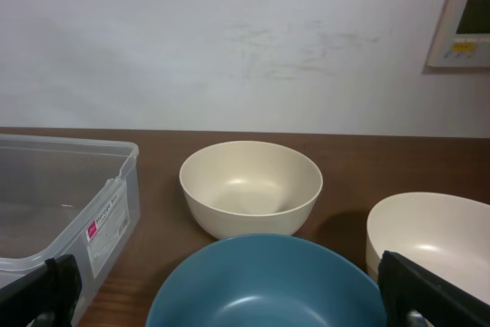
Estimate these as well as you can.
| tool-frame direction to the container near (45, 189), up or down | down |
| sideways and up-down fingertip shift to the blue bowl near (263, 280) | 0.04 meters to the right / 0.13 meters down |
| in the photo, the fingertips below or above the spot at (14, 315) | above |
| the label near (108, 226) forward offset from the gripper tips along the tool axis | 0.16 meters |
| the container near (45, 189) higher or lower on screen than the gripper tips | higher |
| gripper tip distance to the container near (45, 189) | 0.38 meters |
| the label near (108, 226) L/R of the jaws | left |
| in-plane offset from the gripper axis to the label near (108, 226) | 0.11 meters to the left / 0.10 meters down |
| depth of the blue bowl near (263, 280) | 0.26 meters |
